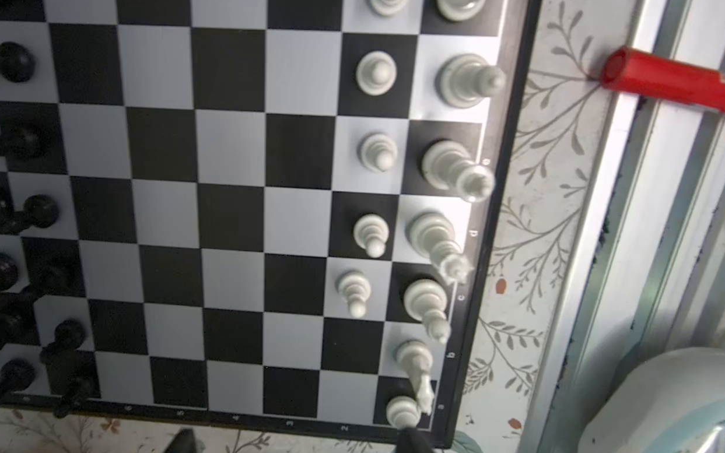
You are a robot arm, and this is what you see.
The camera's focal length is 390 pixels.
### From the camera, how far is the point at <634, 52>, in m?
I'd say 0.185 m.

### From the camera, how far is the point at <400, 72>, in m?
I'd say 0.171 m.

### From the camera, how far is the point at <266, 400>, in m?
I'd say 0.219 m.

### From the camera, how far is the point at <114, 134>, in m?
I'd say 0.167 m.

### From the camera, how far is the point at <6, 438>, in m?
I'd say 0.232 m.

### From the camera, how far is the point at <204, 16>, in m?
I'd say 0.157 m.

